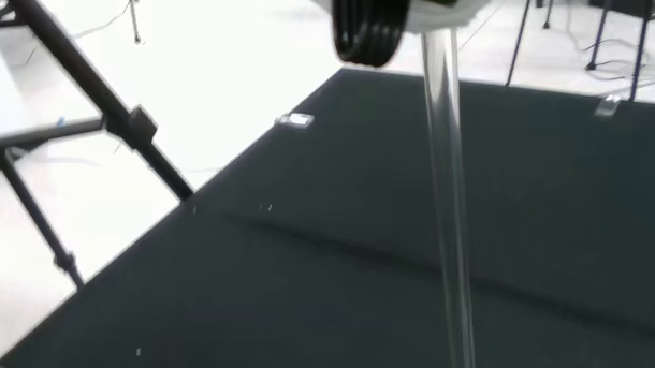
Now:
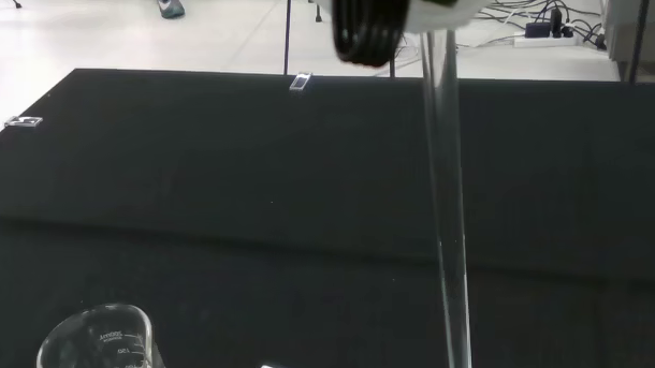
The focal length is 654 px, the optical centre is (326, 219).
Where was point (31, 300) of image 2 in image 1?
[314, 329]
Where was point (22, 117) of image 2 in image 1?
[293, 114]
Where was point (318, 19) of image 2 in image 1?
[545, 25]
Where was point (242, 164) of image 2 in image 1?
[545, 200]
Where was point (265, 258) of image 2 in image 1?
[593, 330]
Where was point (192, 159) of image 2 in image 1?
[482, 186]
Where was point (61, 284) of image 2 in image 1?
[345, 316]
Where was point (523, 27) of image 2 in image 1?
out of view
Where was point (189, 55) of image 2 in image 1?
[406, 54]
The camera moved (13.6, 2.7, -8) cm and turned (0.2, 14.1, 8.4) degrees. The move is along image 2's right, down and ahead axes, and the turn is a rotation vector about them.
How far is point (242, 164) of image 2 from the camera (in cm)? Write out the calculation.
Match in image 1: (545, 200)
Lens distortion: small
Corrected for the turn = (545, 200) rotated by (-0.2, -14.1, -8.4) degrees = (372, 184)
Shift in x = 372 - 242 = 130 px
Pixels from centre = 372 - 326 = 46 px
Depth = (focal length * move right - pixels from centre * move ahead) / shift = (654 * 13.6 - 46 * (-8)) / 130 = (8894.4 - (-368)) / 130 = 9262.4 / 130 = 71.2 cm
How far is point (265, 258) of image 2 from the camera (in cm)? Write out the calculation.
Match in image 1: (593, 330)
Lens distortion: small
Corrected for the turn = (593, 330) rotated by (-0.2, -14.1, -8.4) degrees = (432, 299)
Shift in x = 432 - 265 = 167 px
Pixels from centre = 432 - 326 = 106 px
Depth = (focal length * move right - pixels from centre * move ahead) / shift = (654 * 13.6 - 106 * (-8)) / 167 = (8894.4 - (-848)) / 167 = 9742.4 / 167 = 58.3 cm
